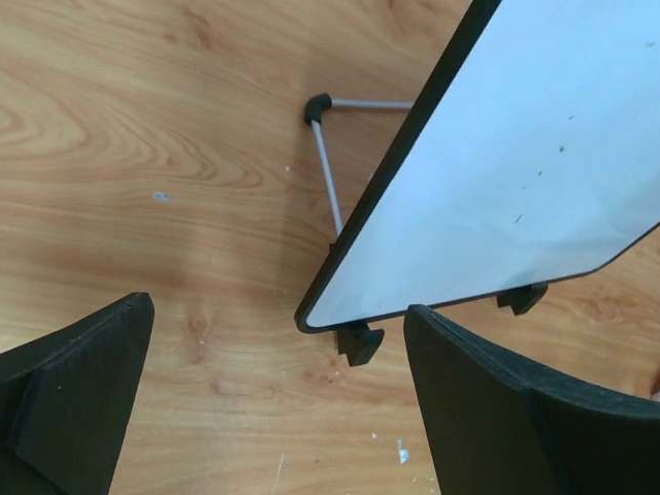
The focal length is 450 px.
### Tool tip moves 18 centimeters along its heading. Still short of the whiteboard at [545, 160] afterwards?
No.

